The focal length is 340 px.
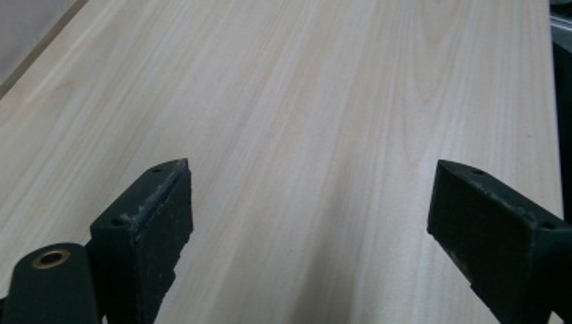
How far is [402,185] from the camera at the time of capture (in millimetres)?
153

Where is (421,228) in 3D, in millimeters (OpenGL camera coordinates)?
(57, -28, -145)

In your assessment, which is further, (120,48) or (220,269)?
(120,48)

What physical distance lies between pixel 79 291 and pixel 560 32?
1.548 meters

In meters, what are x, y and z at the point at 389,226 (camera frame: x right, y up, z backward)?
(0.043, -0.027, -0.144)

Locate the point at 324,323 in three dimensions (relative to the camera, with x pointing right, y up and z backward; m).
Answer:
(0.014, -0.059, -0.125)

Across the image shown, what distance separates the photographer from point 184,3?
19.3 cm

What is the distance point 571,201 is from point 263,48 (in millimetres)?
209

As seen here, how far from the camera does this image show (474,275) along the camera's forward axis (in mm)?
81

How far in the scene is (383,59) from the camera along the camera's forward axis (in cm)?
18.6

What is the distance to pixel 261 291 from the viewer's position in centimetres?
12.9

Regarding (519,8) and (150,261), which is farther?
(519,8)

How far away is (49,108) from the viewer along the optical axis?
0.156m

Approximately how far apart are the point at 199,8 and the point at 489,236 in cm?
18.2

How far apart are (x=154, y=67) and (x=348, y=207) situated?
0.118m

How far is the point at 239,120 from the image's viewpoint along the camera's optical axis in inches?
6.35

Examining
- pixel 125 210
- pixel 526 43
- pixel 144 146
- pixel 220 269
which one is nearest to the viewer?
pixel 125 210

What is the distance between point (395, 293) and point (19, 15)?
0.651ft

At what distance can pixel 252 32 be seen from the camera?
18.7cm

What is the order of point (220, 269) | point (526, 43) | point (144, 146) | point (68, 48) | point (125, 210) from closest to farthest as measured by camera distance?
point (125, 210) < point (220, 269) < point (144, 146) < point (68, 48) < point (526, 43)

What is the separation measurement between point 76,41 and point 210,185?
0.110 meters

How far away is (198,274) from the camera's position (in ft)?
0.425

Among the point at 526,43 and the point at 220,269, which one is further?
the point at 526,43
